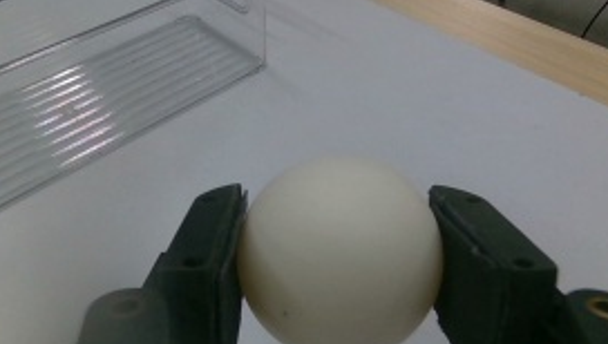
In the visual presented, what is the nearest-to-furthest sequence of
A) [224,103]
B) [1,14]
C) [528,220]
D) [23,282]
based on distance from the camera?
[23,282], [528,220], [224,103], [1,14]

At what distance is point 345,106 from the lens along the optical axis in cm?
30.6

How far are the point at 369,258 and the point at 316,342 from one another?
18 mm

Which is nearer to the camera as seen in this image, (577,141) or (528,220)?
(528,220)

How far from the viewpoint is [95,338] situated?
6.2 cm

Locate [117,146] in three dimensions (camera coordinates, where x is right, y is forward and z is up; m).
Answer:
(-0.108, 0.279, 0.015)

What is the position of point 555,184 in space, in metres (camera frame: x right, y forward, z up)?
(0.133, 0.260, -0.007)

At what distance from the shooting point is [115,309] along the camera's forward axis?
0.223 ft

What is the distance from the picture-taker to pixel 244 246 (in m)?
0.086

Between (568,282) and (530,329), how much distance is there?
6.79 inches

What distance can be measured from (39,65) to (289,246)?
0.629ft

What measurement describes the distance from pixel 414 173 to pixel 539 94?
0.111 m

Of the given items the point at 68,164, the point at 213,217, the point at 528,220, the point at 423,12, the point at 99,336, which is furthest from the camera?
the point at 423,12

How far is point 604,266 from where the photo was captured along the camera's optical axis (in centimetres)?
22.5

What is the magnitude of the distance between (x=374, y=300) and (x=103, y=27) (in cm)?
20.7

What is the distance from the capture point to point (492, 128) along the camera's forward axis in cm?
29.0

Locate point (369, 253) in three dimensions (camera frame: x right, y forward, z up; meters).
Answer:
(0.010, 0.077, -0.013)

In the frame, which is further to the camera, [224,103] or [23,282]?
[224,103]

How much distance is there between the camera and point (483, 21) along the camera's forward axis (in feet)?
1.361

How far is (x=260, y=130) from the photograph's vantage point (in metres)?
0.290

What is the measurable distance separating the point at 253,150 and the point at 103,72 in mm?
131

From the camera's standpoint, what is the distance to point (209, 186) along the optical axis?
0.855ft

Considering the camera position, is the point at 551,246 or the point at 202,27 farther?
the point at 202,27
